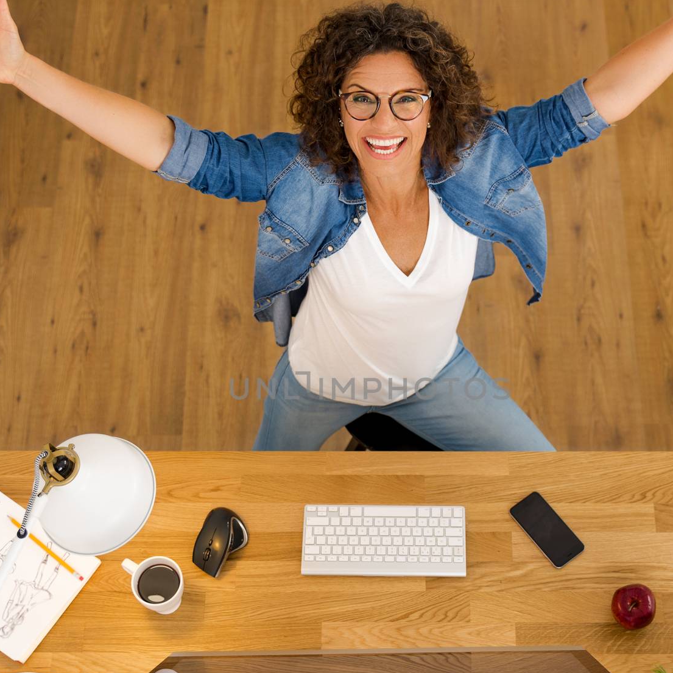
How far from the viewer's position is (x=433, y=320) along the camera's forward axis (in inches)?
73.0

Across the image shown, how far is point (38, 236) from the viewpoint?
9.35 ft

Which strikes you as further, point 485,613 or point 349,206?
point 349,206

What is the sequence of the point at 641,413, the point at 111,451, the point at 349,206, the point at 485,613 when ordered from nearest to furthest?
the point at 111,451 < the point at 485,613 < the point at 349,206 < the point at 641,413

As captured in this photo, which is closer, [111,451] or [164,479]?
[111,451]

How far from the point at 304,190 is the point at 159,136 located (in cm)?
29

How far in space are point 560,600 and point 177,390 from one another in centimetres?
151

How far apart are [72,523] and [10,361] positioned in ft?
5.64

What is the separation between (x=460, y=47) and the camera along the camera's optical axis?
5.73ft

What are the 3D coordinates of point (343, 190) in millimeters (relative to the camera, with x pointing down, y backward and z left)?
(-288, -1732, -14)

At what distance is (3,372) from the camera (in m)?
2.70

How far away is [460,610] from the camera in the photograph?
1.47 m

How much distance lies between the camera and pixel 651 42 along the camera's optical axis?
5.57 feet

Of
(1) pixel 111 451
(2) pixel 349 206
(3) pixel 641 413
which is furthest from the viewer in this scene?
(3) pixel 641 413

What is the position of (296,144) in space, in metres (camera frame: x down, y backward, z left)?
(-0.39, -1.77, 0.08)

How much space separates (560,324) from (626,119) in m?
0.77

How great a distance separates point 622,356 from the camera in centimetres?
265

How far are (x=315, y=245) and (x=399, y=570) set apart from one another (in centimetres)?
68

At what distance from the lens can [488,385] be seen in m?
2.03

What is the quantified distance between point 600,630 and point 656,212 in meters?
1.73

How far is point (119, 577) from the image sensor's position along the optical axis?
1524 mm

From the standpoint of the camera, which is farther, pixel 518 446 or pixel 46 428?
pixel 46 428

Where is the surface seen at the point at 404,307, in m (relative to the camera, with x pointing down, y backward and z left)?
(-0.06, -1.81, -0.14)
